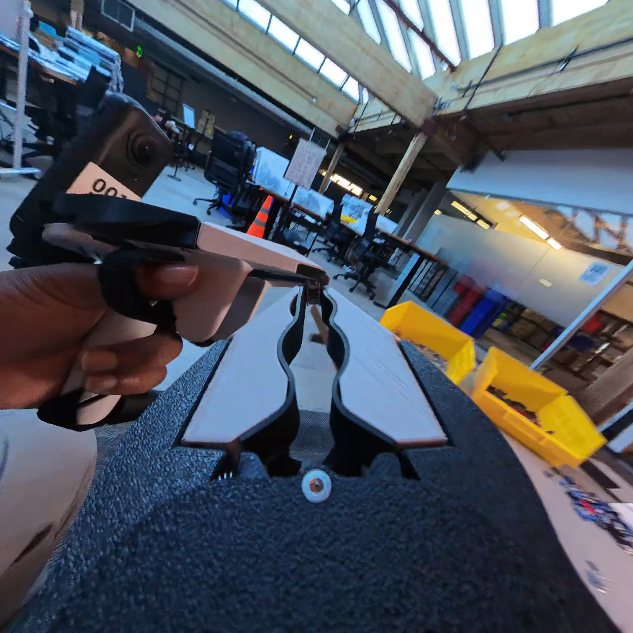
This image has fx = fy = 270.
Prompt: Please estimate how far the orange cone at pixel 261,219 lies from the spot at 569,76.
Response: The actual distance between the orange cone at pixel 261,219 and the spot at 569,76 is close to 3.93 metres.

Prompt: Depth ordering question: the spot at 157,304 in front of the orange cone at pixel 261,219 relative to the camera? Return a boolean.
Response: true

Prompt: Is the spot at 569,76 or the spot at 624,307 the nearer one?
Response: For the spot at 569,76 versus the spot at 624,307, closer to the camera is the spot at 569,76.

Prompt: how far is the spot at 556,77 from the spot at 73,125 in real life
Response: distance from the spot at 73,125 to the spot at 556,77 is roughly 5.31 metres

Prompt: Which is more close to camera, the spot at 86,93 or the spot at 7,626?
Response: Between the spot at 86,93 and the spot at 7,626, the lens is nearest to the spot at 7,626.

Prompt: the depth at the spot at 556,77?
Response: The depth of the spot at 556,77 is 3.21 metres.

